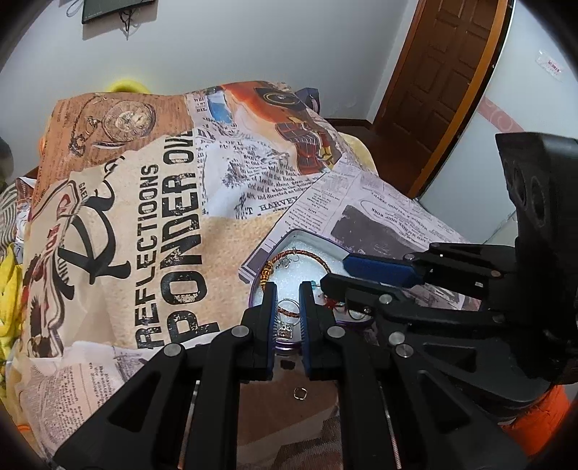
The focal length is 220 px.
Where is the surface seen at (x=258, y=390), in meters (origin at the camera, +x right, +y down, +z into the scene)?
(-0.022, 0.110, 0.126)

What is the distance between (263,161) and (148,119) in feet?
1.020

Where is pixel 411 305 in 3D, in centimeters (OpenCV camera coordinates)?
(5.8, 3.4, 9.1)

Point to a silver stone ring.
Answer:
(285, 328)

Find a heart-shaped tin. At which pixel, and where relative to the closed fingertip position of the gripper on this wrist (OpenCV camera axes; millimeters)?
(306, 235), offset (15, -33, 60)

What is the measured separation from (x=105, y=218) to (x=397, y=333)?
262mm

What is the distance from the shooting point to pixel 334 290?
13.0 centimetres

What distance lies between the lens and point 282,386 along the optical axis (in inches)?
5.21

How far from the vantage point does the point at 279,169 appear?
0.954ft

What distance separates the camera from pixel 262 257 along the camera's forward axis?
0.677 ft

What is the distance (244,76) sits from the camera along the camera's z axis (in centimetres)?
110.6

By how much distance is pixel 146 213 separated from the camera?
7.82 inches

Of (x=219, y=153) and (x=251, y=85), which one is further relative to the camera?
(x=251, y=85)

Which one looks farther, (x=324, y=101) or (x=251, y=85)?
(x=324, y=101)

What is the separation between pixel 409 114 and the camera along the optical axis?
1.522 m

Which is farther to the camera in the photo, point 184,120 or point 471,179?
point 471,179

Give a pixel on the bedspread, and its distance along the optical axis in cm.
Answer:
(162, 217), 20.1 cm

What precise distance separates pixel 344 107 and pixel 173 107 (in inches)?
66.59

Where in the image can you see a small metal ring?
(299, 393)

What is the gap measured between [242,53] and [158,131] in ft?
3.404

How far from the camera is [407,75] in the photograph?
1357mm

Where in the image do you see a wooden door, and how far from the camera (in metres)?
(444, 72), 1.053 metres
